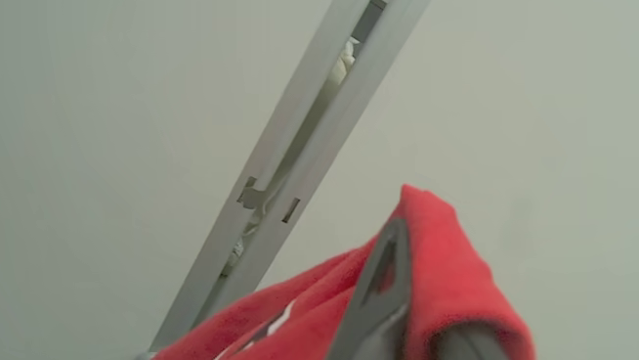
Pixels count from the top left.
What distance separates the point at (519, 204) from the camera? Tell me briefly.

I'd estimate 64.2 centimetres.

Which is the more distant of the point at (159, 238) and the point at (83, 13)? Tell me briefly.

I think the point at (159, 238).

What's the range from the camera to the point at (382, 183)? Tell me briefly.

Roughly 61.0 centimetres from the viewpoint.

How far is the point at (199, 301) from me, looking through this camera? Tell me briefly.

About 62.2 centimetres.

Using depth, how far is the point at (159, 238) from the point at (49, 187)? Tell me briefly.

About 12.2 centimetres, straight-line.

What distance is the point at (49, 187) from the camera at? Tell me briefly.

55.2 centimetres from the camera.

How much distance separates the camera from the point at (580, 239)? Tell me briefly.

About 67.5 centimetres.

